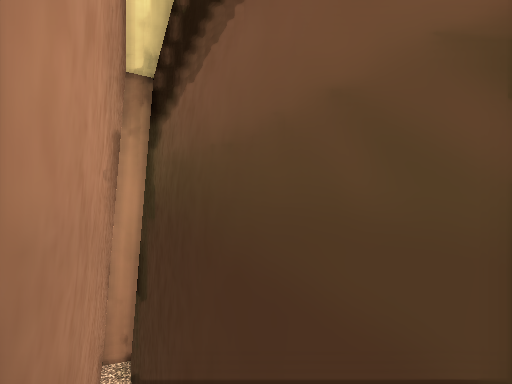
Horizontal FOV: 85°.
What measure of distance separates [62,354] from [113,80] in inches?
19.75

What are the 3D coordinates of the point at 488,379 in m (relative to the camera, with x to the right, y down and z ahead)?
(0.056, 0.045, 0.067)

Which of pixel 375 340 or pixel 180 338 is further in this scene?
pixel 180 338

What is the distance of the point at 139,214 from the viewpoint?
1330 mm

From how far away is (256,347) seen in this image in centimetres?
17.8

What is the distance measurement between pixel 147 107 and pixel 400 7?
1.399 m

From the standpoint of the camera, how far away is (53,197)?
0.164 metres

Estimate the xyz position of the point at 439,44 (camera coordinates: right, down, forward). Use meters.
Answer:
(0.055, -0.044, 0.084)

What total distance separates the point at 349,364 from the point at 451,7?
0.124 meters

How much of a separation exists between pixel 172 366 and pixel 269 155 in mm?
392

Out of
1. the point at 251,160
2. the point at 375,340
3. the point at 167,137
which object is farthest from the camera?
the point at 167,137

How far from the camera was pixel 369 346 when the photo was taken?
3.91 inches

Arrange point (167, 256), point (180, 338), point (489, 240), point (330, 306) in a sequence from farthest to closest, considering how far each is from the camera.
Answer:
1. point (167, 256)
2. point (180, 338)
3. point (330, 306)
4. point (489, 240)

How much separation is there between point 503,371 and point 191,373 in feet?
1.070

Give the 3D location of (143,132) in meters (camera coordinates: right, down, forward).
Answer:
(-0.533, -0.282, 1.328)

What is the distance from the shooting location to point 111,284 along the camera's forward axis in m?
1.287

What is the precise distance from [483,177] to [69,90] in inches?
8.68

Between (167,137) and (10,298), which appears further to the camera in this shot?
(167,137)

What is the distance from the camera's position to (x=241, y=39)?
0.806 ft

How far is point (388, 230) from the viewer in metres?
0.096

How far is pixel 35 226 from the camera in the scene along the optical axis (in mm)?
134

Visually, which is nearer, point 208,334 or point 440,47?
point 440,47

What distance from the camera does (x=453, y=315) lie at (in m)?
0.075
